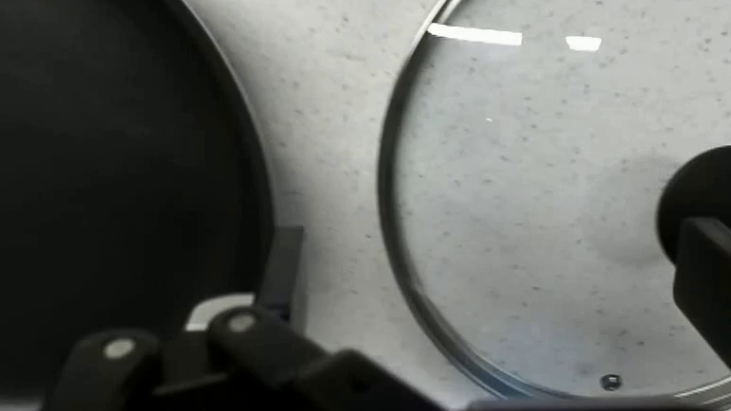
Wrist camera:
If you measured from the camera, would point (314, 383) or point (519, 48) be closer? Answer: point (314, 383)
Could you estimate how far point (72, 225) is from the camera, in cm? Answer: 32.9
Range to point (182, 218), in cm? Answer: 32.9
